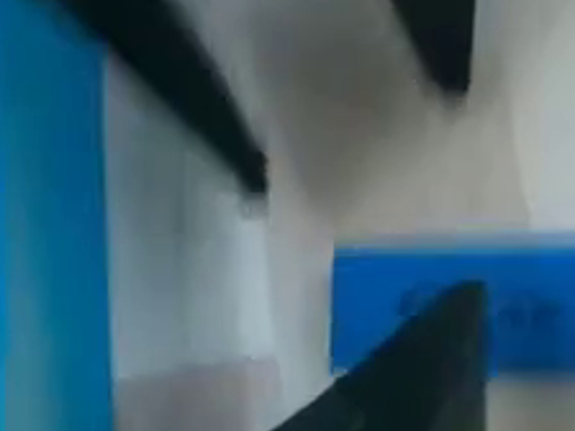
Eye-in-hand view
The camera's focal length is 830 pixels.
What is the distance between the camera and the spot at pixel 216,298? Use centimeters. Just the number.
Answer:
14.5
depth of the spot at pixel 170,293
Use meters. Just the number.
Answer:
0.148
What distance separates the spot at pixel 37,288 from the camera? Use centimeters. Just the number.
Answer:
12.5
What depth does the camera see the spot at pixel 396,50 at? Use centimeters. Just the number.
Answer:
14.1
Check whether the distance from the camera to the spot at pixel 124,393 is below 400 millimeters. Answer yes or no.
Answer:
Yes
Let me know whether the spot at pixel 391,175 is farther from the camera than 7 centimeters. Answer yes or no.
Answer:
Yes
